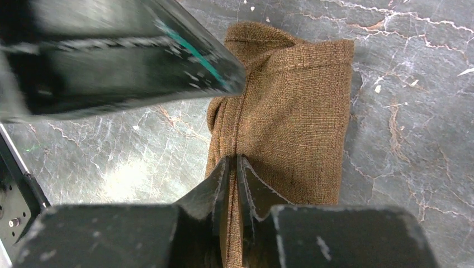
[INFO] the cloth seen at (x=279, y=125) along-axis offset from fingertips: 0.8 cm
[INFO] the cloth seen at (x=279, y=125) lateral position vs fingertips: Right 2.6 cm
